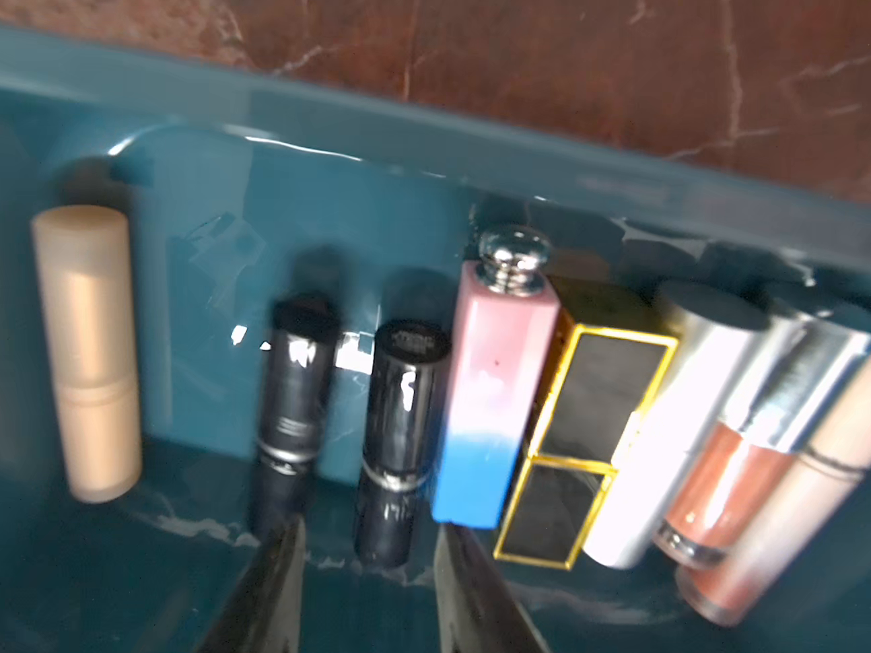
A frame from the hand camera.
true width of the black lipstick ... 2 cm.
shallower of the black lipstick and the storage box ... The storage box.
